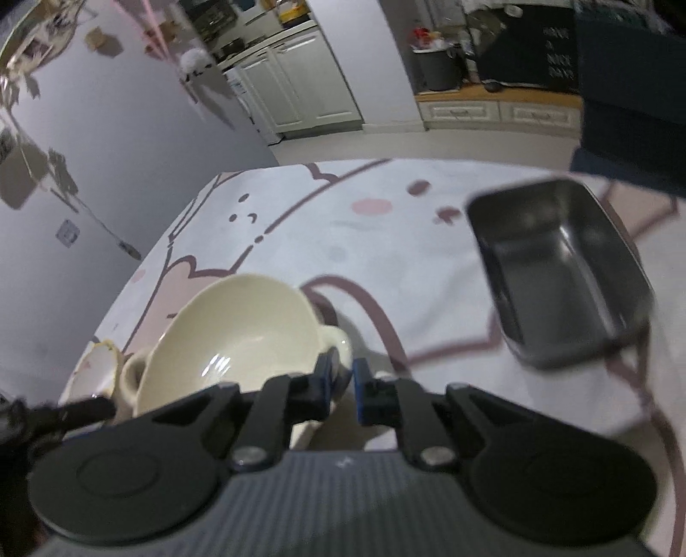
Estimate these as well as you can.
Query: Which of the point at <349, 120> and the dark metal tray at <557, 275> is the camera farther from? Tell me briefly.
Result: Probably the point at <349, 120>.
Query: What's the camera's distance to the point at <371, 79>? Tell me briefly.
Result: It's 166.8 cm away.
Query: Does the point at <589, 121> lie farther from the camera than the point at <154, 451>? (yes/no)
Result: Yes
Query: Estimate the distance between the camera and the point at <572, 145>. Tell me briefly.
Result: Approximately 126.2 cm.
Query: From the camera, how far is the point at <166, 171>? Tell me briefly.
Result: Close to 76.7 cm.
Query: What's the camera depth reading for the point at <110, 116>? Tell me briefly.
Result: The point at <110, 116> sits about 57.6 cm away.
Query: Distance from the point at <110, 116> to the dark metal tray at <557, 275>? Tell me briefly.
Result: Straight line: 97.4 cm.
